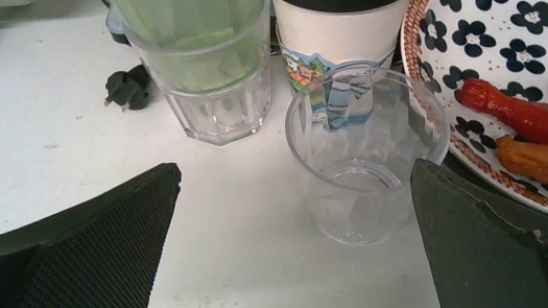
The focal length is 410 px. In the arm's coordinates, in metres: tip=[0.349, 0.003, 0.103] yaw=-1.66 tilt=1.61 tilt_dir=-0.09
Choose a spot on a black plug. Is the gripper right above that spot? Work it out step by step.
Black plug: at (127, 87)
Going straight down, the gripper lands at: (297, 275)
Offset right in the image: about -0.118 m
Offset up in the image: about 0.126 m
Image right, in the arm's axes = (cos(yaw), sin(yaw)) = (cos(-1.66), sin(-1.66)) = (-0.089, -0.996)
Image up, in the arm's axes = (-sin(yaw), cos(yaw)) = (0.996, -0.089)
Move = offset right * image right + offset up * image up = -0.118 * (-0.089, -0.996) + 0.126 * (0.996, -0.089) = (0.136, 0.106) m
Goal = tip + move = (0.349, 0.003) + (0.136, 0.106) = (0.485, 0.109) m
Distance to move = sqrt(0.136^2 + 0.106^2) = 0.172 m
Lined up (within 0.02 m)? 0.172 >= 0.02, so no
